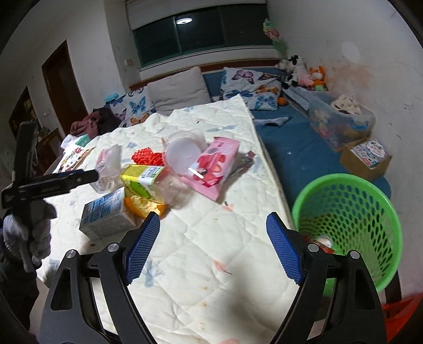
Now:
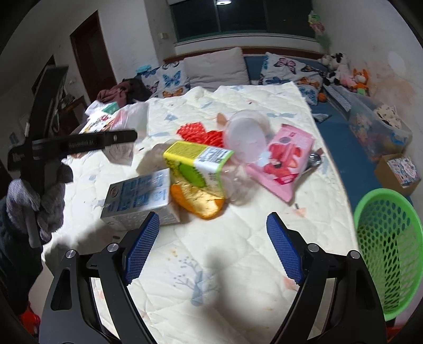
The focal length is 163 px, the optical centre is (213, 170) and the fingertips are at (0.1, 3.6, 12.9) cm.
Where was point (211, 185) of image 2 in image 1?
[153, 195]
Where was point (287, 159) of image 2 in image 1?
[212, 165]
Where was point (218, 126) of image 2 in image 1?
[164, 148]
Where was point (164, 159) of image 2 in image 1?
[121, 180]
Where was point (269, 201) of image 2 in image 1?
[202, 202]
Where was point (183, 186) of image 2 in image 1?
[135, 199]
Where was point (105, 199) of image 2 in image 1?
[82, 215]
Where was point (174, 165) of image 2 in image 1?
[127, 183]
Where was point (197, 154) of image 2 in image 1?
[141, 173]
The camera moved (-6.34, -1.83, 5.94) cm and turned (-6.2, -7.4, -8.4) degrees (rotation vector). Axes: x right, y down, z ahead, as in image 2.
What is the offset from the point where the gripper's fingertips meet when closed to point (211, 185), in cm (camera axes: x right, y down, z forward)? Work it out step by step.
Match in image 1: (153, 195)
Lens distortion: too large to triangulate
Depth by eye ≈ 19.7 cm
Right of the camera = (x − centre x) × depth ÷ focal length = (211 − 213) × 19.7 ÷ 163 = -0.2 cm
Down from the camera = (y − centre y) × depth ÷ focal length = (185 − 170) × 19.7 ÷ 163 = 1.8 cm
Offset = (right, down, depth) − fingertips = (-0.2, 1.8, 19.7) − (0.1, 3.6, 12.9) = (-0.3, -1.8, 6.8) cm
Between the fingers? no
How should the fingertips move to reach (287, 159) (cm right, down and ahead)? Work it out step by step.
Match in image 1: (212, 165)
Lens distortion: too large to triangulate
Depth by eye ≈ 20.4 cm
Right of the camera ≈ 10.0 cm
Down from the camera ≈ -1.5 cm
Offset = (right, down, depth) − fingertips = (10.0, -1.5, 20.4) − (0.1, 3.6, 12.9) = (9.9, -5.1, 7.5) cm
Between the fingers? no
